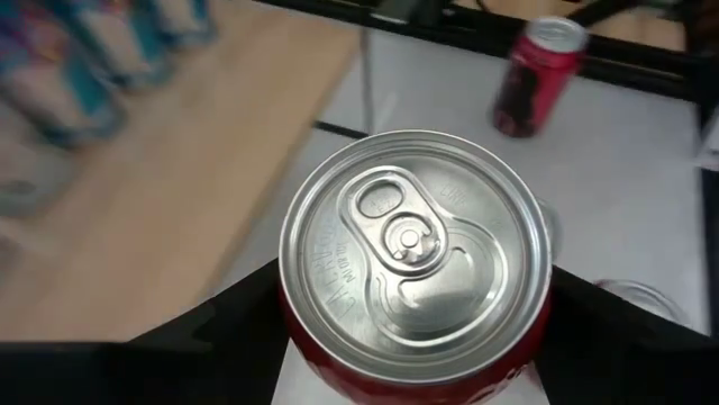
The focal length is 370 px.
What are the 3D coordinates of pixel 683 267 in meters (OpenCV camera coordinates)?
(0.311, 0.059, 0.349)

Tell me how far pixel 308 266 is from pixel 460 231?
3.3 cm

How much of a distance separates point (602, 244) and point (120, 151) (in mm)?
433

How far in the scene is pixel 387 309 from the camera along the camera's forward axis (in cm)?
7.1

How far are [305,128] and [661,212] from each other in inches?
15.03

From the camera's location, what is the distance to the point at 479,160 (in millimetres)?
83

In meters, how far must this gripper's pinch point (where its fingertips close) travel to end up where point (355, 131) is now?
0.357

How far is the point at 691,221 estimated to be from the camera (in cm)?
37.4

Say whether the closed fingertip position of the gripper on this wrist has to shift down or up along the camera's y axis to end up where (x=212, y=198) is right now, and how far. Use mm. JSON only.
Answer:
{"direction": "up", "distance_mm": 24}

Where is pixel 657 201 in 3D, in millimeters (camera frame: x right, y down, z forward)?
(317, -4, 387)

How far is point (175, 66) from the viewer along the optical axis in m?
0.295

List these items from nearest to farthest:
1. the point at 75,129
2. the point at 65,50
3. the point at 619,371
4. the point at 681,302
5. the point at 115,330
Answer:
the point at 619,371 → the point at 115,330 → the point at 65,50 → the point at 75,129 → the point at 681,302

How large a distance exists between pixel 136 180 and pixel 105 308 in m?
0.085

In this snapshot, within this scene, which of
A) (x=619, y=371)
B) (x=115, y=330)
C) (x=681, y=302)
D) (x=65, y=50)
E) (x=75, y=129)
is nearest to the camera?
(x=619, y=371)

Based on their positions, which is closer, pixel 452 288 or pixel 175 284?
pixel 452 288

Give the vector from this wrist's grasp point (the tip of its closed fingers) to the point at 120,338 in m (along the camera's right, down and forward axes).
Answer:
(-0.136, 0.049, 0.077)

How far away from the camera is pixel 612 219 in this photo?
0.378 m

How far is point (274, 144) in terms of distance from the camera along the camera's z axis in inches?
9.88

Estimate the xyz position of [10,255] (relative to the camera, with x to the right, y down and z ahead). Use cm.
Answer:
(-20.7, 2.9, 21.2)

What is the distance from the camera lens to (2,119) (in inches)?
7.67

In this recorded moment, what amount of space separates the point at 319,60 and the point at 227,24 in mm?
101

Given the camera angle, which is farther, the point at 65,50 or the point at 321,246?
the point at 65,50

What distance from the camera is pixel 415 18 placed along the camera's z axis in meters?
0.532

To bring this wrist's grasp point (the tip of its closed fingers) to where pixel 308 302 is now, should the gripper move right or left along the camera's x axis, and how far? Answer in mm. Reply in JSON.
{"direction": "left", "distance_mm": 21}

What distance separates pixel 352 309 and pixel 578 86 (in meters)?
0.530

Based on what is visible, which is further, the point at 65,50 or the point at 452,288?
the point at 65,50

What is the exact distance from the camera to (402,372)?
0.065 m
